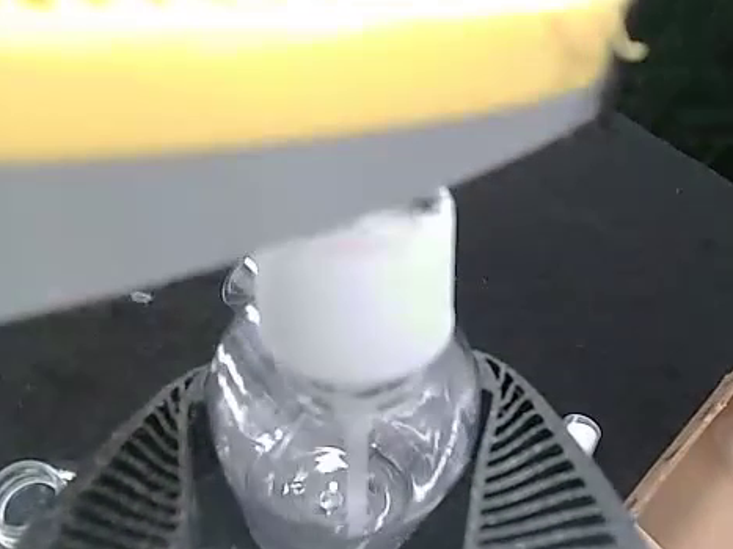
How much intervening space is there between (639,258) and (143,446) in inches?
13.88

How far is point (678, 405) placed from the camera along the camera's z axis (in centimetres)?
35.2

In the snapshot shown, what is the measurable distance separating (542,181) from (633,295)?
0.09m

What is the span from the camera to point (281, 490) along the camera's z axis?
109 mm

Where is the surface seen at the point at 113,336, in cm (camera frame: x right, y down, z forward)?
(-11.4, 2.8, 32.1)

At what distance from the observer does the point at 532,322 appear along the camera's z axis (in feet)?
1.20

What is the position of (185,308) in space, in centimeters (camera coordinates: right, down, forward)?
(-8.5, 1.6, 33.5)

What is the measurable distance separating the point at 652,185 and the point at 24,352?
35.8 centimetres

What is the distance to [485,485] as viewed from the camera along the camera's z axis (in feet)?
0.32

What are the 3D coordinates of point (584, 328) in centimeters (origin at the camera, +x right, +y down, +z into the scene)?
(11.2, 2.8, 36.8)

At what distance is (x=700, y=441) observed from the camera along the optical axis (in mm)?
341

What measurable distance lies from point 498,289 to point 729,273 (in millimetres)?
139

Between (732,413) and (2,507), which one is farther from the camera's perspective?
(732,413)

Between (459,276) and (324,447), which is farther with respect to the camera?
(459,276)

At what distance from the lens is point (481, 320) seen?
36.0cm

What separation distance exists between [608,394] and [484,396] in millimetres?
253

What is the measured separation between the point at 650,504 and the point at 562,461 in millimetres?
250

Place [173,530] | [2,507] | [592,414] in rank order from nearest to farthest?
[173,530] < [2,507] < [592,414]

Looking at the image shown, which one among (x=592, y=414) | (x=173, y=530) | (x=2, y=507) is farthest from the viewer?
(x=592, y=414)

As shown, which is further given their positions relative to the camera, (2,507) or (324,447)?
(2,507)

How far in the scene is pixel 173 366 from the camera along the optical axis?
1.046ft

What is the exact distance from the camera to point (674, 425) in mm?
345

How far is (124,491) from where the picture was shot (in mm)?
94
